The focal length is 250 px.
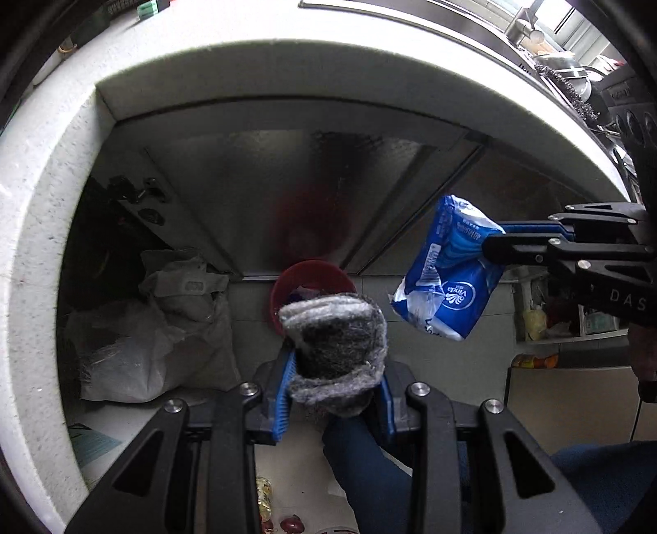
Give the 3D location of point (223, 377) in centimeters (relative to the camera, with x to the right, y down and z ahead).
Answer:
(-29.2, 28.0, 59.8)

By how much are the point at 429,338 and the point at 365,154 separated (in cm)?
81.1

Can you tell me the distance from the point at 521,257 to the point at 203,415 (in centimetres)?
13.1

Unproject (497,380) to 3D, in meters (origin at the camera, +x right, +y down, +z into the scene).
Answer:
(0.757, 0.479, 0.882)

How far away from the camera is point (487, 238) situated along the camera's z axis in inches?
3.70

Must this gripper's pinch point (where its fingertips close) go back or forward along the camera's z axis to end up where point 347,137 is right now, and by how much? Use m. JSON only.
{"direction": "forward", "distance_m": 0.069}

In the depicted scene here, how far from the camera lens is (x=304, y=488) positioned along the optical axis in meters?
0.653

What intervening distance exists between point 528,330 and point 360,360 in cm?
124.1

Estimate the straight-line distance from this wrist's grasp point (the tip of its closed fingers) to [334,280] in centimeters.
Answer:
55.1

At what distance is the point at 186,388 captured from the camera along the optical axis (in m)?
0.504

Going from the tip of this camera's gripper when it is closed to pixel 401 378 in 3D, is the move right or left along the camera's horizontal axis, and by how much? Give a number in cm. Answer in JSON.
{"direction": "right", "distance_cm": 2.5}

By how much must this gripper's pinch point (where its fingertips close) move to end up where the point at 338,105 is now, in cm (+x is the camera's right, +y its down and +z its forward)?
(0.6, -15.9, 2.4)

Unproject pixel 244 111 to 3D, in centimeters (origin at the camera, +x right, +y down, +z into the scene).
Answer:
(-6.6, -12.4, 15.3)

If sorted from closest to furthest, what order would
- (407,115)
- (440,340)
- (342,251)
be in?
(407,115)
(342,251)
(440,340)

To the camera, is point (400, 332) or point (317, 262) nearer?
point (317, 262)

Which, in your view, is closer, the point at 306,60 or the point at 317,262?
the point at 306,60

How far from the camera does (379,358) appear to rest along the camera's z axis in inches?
3.41

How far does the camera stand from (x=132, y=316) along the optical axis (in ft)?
1.144

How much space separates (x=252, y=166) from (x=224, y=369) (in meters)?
0.563

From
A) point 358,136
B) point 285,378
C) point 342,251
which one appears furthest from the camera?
point 342,251

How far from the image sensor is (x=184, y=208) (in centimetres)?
30.6

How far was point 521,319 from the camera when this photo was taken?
0.950 meters

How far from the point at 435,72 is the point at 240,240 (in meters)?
0.434

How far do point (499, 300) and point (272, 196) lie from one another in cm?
110.8

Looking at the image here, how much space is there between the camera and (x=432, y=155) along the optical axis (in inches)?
8.75

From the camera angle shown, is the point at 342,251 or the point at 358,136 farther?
the point at 342,251

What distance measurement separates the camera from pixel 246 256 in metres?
0.569
